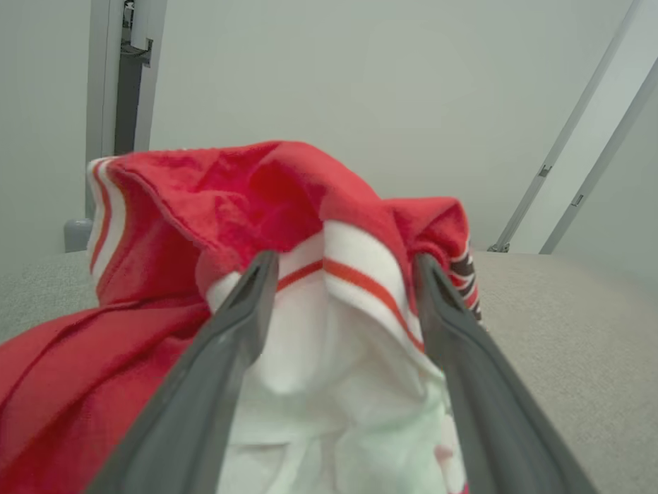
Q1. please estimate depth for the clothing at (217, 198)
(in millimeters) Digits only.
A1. 114

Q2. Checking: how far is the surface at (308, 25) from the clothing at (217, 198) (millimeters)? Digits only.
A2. 504

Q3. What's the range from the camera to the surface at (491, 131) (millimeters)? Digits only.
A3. 826

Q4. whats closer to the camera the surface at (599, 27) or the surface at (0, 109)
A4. surface at (0, 109)

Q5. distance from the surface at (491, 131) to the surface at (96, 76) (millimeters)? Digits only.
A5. 796

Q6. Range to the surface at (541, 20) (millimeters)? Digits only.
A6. 711

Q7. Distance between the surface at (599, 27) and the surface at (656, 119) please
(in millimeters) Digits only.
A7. 290

